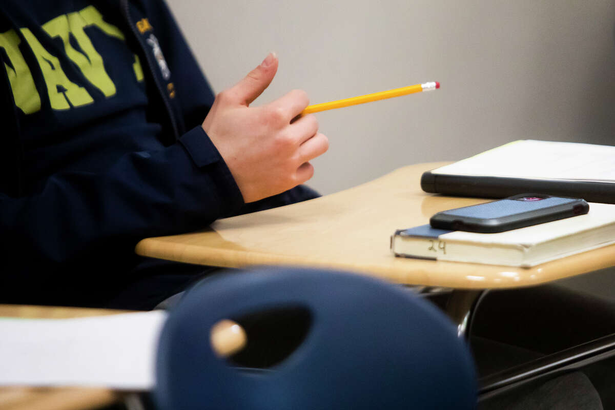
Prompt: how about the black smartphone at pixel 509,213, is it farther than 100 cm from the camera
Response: No.

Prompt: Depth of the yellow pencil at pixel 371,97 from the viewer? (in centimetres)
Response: I'd say 80.7 cm.

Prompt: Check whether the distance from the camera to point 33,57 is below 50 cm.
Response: No.

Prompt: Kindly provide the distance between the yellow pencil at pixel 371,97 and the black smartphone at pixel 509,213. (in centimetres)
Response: Straight line: 19.7 cm.

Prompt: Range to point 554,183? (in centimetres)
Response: Its depth is about 76.2 cm.

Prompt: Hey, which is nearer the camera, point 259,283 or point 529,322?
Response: Point 259,283, by the look of it.

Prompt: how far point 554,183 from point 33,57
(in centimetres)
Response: Around 49.9 cm.

